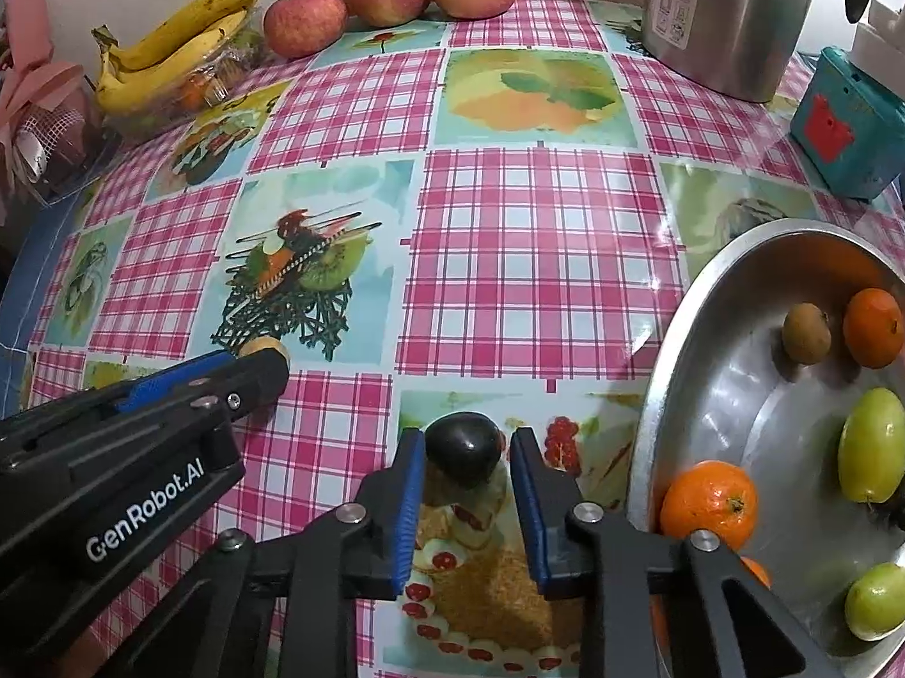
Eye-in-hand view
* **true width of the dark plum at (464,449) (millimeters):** 26
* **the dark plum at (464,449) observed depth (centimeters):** 12
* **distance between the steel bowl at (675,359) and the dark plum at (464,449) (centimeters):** 7
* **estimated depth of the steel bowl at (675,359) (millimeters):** 111
